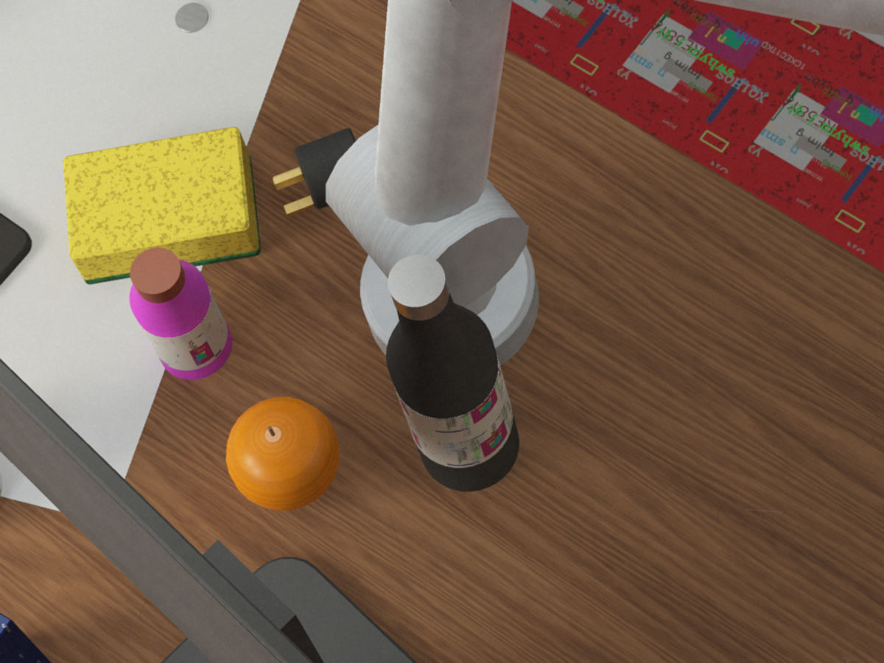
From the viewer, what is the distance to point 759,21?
8.631 feet

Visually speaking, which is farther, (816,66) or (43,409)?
(816,66)

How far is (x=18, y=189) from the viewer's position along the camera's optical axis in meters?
1.640

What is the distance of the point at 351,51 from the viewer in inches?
64.98

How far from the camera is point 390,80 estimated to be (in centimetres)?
132.9

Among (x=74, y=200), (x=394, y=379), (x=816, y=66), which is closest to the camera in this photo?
(x=394, y=379)

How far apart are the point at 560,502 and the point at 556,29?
1.226 metres

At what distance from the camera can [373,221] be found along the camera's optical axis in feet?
4.688

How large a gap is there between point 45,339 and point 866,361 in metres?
0.506

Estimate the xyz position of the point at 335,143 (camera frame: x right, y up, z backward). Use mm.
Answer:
(-66, 116, -1574)

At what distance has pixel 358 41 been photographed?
165.3 cm

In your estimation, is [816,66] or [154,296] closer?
[154,296]

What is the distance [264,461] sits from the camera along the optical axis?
1476 millimetres

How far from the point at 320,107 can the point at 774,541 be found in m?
0.411

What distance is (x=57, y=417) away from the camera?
1049mm

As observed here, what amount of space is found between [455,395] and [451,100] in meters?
0.171

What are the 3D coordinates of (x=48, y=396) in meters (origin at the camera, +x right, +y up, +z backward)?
(-0.243, -0.040, -1.576)
